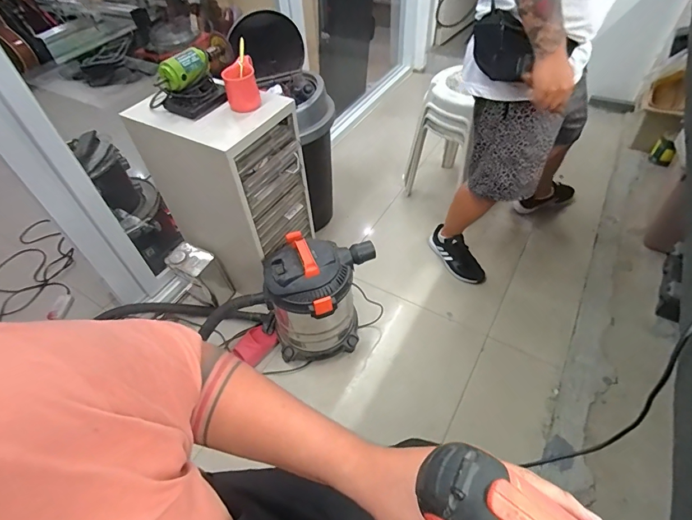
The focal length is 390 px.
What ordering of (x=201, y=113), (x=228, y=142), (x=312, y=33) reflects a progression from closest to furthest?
(x=228, y=142), (x=201, y=113), (x=312, y=33)

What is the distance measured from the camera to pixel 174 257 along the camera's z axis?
1.334m

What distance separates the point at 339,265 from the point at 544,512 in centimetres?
89.6

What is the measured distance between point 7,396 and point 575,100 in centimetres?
139.2

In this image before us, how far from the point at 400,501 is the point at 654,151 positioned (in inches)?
87.92

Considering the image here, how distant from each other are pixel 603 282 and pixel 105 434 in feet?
5.551

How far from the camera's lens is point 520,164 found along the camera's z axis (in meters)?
1.099

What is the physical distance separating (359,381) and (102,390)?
3.634ft

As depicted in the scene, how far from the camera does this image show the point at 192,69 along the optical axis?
1.039 m

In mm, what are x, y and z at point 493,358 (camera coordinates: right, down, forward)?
(496, 331, 1301)

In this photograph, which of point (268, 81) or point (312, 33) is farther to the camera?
point (312, 33)

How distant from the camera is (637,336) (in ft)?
4.235

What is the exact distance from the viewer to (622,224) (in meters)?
1.653

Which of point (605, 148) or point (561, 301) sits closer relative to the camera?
point (561, 301)

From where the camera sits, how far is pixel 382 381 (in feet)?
4.183

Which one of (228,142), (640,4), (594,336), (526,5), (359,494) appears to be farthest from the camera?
(640,4)

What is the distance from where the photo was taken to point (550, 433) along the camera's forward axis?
44.15 inches

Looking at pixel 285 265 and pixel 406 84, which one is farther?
pixel 406 84

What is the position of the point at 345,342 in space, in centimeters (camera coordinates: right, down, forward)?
(-0.4, 27.6, 128.5)

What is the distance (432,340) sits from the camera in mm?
1356

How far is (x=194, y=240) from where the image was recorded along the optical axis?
1473 mm

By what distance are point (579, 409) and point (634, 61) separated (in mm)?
1943

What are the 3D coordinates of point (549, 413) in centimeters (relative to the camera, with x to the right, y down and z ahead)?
(61.1, 46.2, 116.2)
